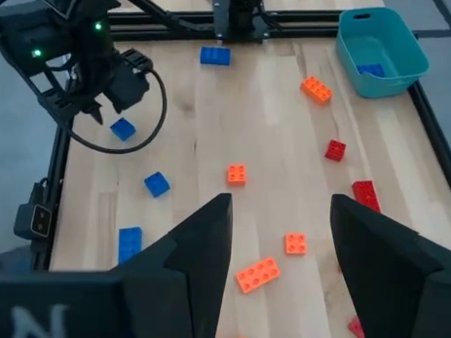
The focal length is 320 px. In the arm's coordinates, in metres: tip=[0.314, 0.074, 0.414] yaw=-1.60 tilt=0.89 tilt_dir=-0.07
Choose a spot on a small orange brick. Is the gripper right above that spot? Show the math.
Small orange brick: pixel (294, 239)
Where the gripper would land: (240, 313)
Error right in the image ≈ 0.089 m
Error up in the image ≈ 0.112 m
Image right, in the arm's axes = (cos(yaw), sin(yaw)) = (cos(-1.60), sin(-1.60)) = (-0.029, -1.000)
Image up, in the arm's axes = (-sin(yaw), cos(yaw)) = (1.000, -0.029)
Move = error right · image right + error up · image up = 0.089 · (-0.029, -1.000) + 0.112 · (1.000, -0.029) = (0.109, -0.092) m
Target = tip + move = (0.314, 0.074) + (0.109, -0.092) = (0.423, -0.018) m
Length of the move = √(0.109² + (-0.092)²) = 0.143 m
Lined up (within 0.02 m)? 0.143 ≥ 0.02, so no
